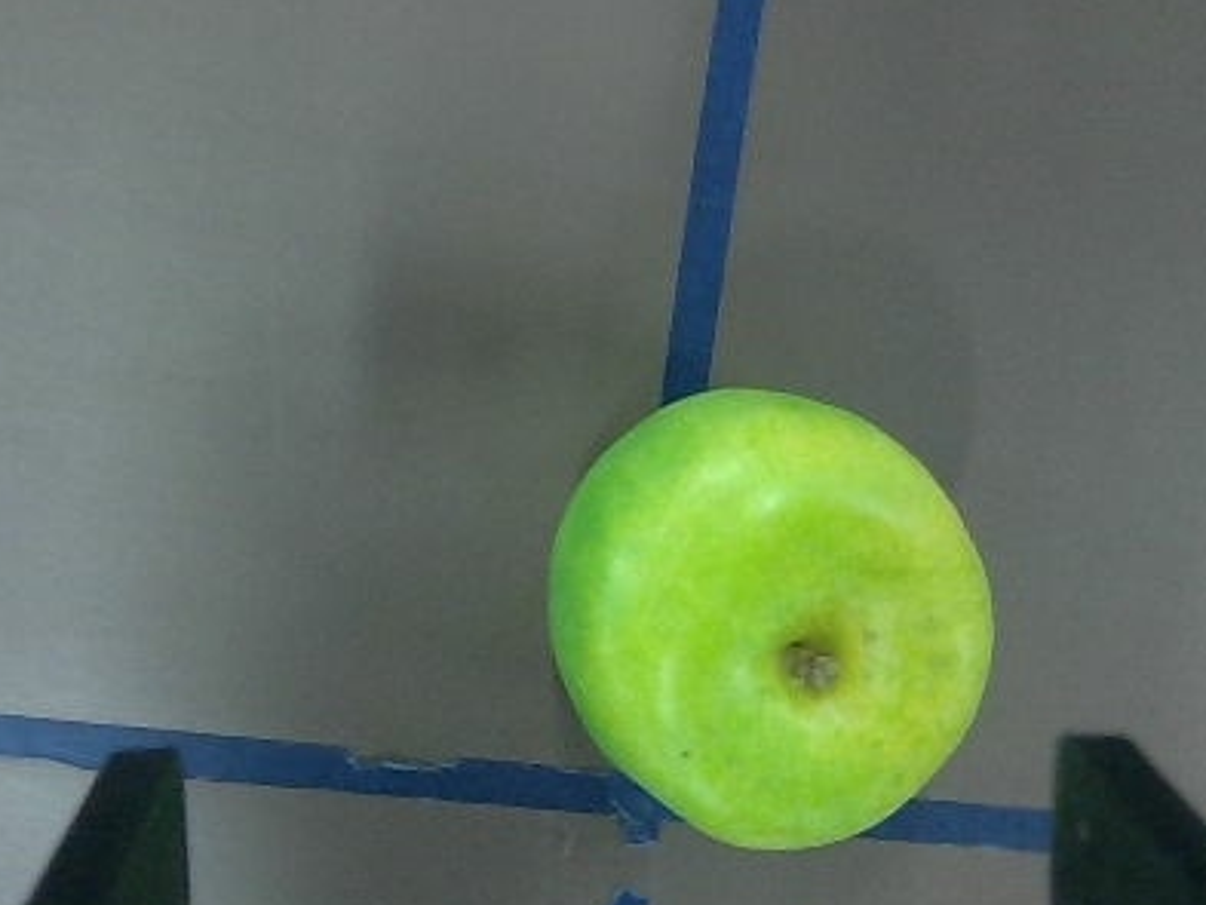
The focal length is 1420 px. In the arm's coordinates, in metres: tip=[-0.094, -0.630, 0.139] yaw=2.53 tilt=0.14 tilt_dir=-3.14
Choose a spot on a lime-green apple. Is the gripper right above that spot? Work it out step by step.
Lime-green apple: at (774, 624)
Where the gripper would land: (489, 514)
Gap right in the picture ≈ 0.042 m
Gap up in the picture ≈ -0.008 m
Picture right, in the arm's axes = (cos(yaw), sin(yaw)) = (cos(2.53), sin(2.53)) = (-0.819, 0.574)
Picture up, in the arm's axes = (-sin(yaw), cos(yaw)) = (-0.574, -0.819)
Move = gap right · picture right + gap up · picture up = 0.042 · (-0.819, 0.574) + (-0.008) · (-0.574, -0.819) = (-0.030, 0.031) m
Goal = tip + move = (-0.094, -0.630) + (-0.030, 0.031) = (-0.124, -0.599) m
Length of the move = √((-0.030)² + 0.031²) = 0.043 m
Lined up (within 0.02 m)? 0.043 ≥ 0.02, so no
